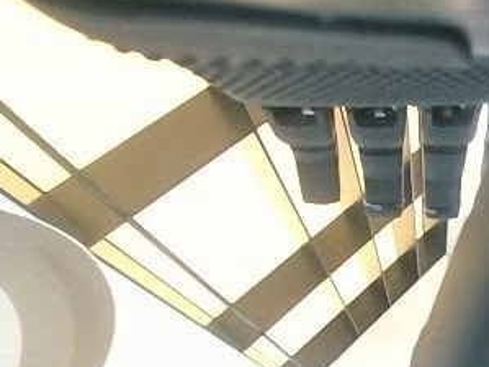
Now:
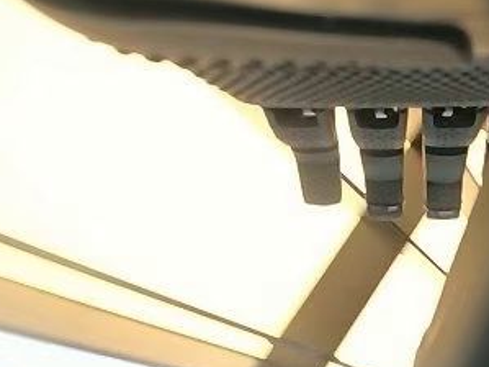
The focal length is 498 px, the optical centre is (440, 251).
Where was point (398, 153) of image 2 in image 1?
on the gripper
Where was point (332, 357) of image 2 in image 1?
[136, 226]
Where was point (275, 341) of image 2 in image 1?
[73, 181]
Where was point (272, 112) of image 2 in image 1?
on the gripper
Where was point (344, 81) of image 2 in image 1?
on the gripper
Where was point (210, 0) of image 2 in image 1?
on the gripper
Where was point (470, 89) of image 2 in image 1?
on the gripper
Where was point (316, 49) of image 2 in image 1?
on the gripper
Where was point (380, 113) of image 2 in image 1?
on the gripper
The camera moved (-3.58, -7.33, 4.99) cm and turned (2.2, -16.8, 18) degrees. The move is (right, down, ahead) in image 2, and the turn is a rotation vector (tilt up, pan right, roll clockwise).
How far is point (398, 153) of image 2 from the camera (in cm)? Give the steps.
Match in image 1: it moves with the camera, so can't triangulate
Depth by eye ≈ 14.7 cm
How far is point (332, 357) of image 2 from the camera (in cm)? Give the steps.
Match in image 1: (136, 226)
Lens distortion: small
Without the rotation = (136, 226) rotated by (-2.2, 16.8, -18) degrees = (317, 310)
Parallax in y = 310 − 357 = -47 px
Pixels from centre = 310 − 251 = 59 px
Depth = (focal length × move down − pixels from centre × move ahead) ÷ parallax = (498 × (-7.33) − 59 × 4.99) ÷ (-47) = (-3650.34 − 294.41) ÷ (-47) = -3944.75 ÷ (-47) = 83.9 cm
